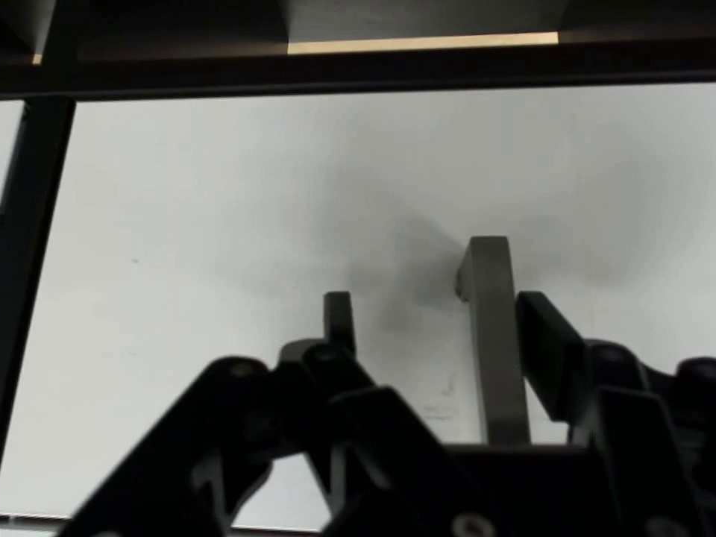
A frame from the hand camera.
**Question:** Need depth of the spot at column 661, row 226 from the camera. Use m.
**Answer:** 0.198

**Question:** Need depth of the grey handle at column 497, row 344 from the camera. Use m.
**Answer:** 0.160

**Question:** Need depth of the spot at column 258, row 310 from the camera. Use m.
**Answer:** 0.197

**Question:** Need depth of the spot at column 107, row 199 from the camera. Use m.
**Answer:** 0.214

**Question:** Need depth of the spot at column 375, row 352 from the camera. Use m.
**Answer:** 0.190

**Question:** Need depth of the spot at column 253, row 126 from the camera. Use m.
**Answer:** 0.221

